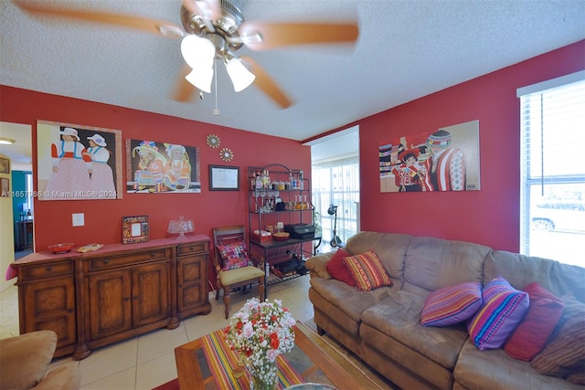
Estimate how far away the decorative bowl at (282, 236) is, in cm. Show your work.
Edges: (272, 236), (289, 236)
Physical size ≈ 25.9 cm
Apparent size = 289 - 272 = 17 px
Focal length ≈ 200 px
Depth = focal length · physical size / apparent size = 200 · 25.9 / 17 = 304.7 cm
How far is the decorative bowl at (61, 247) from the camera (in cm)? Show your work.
Edges: (48, 247), (74, 245)
Physical size ≈ 24.4 cm
Apparent size = √((74 - 48)² + (247 - 245)²) = 26 px
Depth = focal length · physical size / apparent size = 200 · 24.4 / 26 = 187.7 cm
